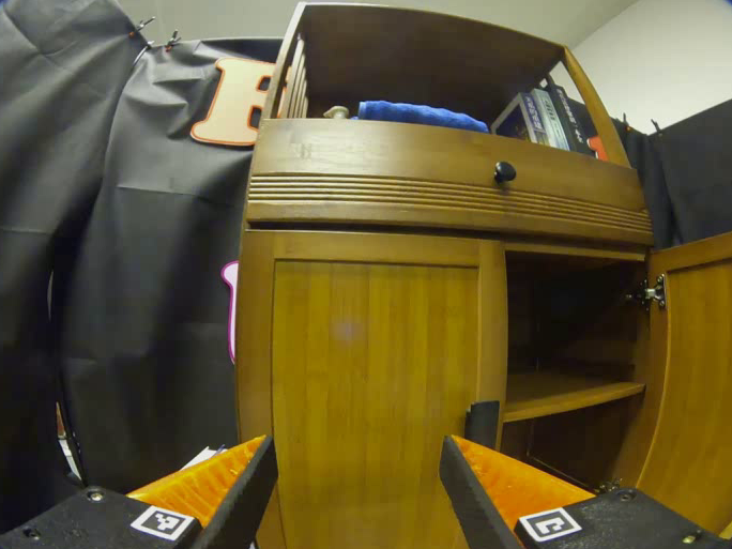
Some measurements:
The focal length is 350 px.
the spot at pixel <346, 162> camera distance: 33.8 centimetres.
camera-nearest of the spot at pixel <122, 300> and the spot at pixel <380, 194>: The spot at pixel <380, 194>.
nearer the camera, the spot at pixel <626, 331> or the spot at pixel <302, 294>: The spot at pixel <302, 294>.
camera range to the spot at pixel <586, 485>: 37.4 centimetres.
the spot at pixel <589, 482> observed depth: 37.3 centimetres.
